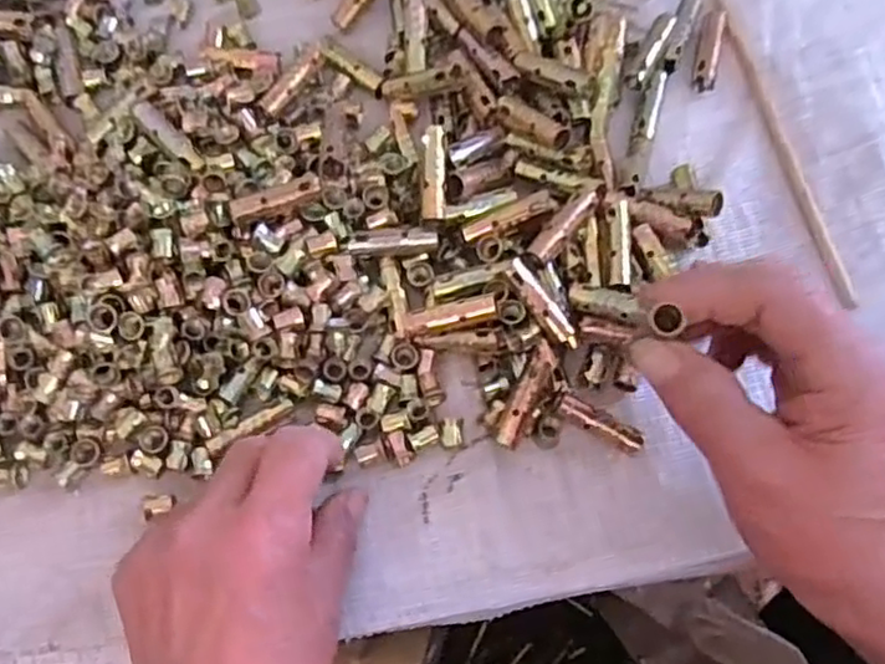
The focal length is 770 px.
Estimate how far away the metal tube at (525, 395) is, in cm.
32.9
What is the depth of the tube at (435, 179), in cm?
33.8
